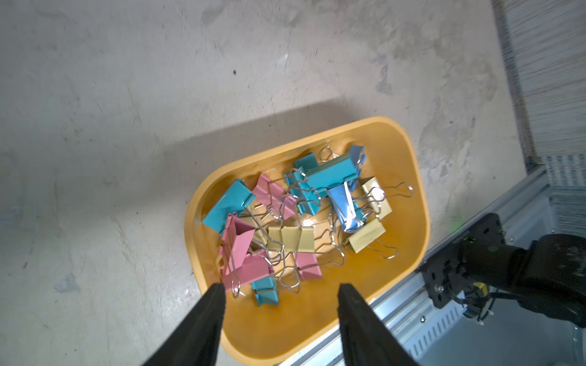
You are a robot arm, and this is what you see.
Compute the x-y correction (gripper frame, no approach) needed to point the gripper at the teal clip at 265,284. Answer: Left 18 mm, down 98 mm
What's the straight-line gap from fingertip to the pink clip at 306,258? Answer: 137 mm
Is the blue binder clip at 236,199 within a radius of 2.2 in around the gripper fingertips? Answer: Nope
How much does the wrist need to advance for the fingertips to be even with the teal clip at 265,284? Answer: 79 mm
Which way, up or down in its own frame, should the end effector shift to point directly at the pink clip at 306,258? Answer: Down
